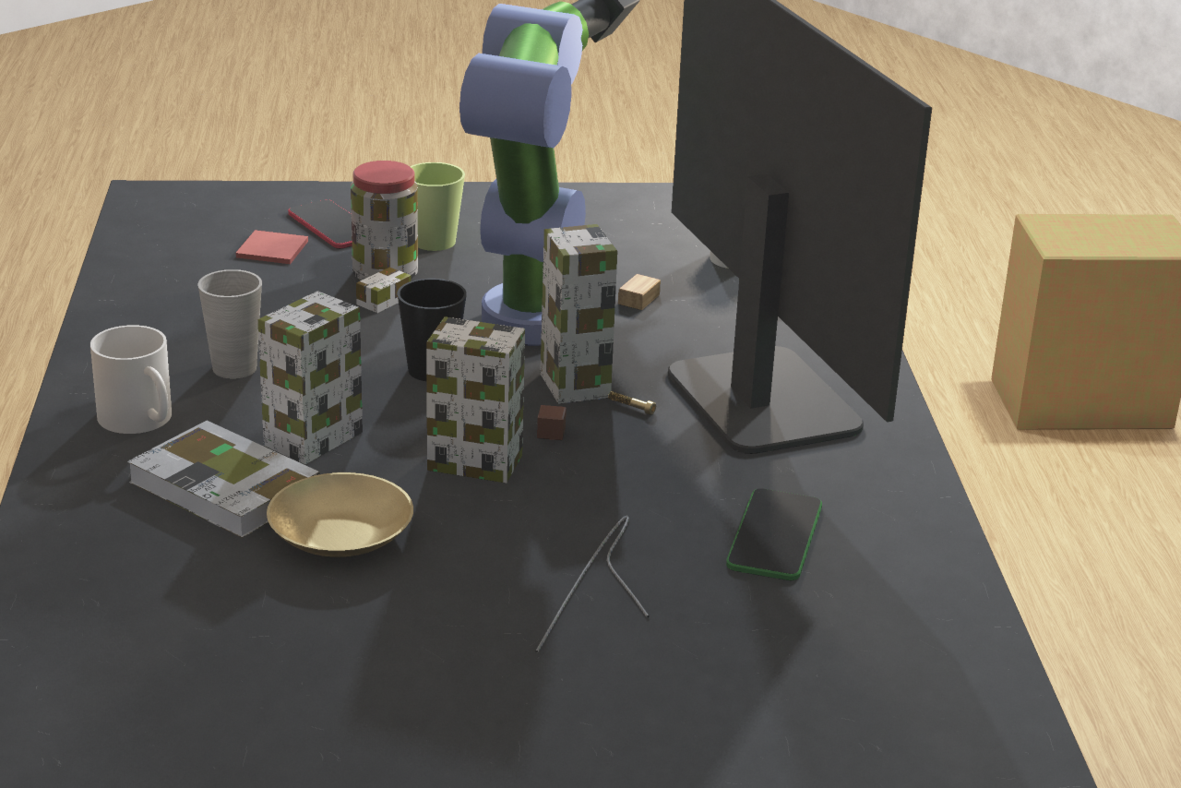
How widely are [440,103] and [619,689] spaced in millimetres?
3603

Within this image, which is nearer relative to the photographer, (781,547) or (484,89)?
(781,547)

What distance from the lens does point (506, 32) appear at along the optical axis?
2560 mm

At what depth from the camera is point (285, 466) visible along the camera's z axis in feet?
7.146

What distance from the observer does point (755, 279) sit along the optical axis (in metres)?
2.296

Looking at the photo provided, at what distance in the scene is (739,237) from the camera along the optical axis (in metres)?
2.383

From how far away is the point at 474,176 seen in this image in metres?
4.900

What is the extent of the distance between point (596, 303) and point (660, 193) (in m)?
0.644

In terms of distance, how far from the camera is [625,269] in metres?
2.703

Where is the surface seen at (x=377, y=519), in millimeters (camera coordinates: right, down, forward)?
(-224, 132, 2132)

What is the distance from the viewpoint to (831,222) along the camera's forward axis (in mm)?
2158

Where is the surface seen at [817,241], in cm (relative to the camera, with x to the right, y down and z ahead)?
(24.7, -16.6, 219.5)

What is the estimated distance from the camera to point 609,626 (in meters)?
1.986

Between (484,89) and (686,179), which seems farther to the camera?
(686,179)

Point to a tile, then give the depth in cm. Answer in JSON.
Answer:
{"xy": [272, 246], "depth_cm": 270.9}

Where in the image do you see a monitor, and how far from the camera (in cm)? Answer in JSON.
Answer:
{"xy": [795, 218], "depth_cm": 223.7}

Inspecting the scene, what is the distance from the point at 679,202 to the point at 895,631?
0.742 metres

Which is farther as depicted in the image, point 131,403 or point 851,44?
point 851,44

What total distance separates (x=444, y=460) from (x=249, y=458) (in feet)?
0.692
